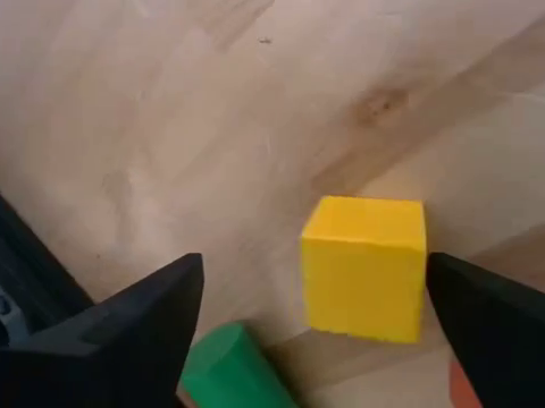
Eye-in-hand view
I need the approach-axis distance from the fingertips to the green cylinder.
about 0.5 centimetres
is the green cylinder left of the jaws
yes
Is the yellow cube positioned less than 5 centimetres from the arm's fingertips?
yes
